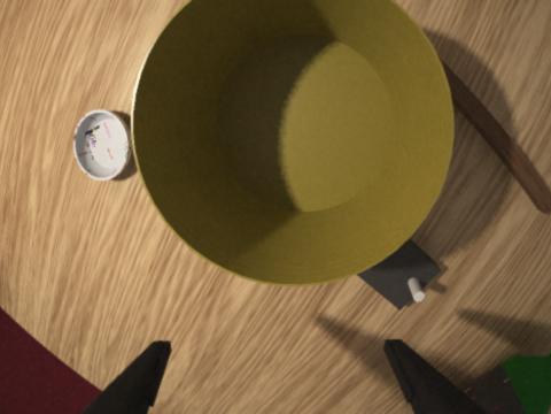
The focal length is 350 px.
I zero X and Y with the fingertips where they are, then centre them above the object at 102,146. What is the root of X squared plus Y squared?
Around 17 cm.
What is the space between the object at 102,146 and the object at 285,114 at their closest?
Around 6 cm.
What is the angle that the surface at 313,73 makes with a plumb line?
Around 90°.
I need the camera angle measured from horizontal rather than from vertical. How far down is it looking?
Around 73°.
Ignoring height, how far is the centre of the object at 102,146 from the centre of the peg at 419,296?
Around 24 cm.
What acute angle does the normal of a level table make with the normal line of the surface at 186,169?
Around 85°.
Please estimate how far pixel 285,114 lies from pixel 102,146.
Around 14 cm.
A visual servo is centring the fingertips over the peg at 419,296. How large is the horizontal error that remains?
Around 8 cm.
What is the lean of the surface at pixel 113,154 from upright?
Around 90°.
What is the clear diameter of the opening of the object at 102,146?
Around 5 cm.
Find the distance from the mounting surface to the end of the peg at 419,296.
Around 2 cm.
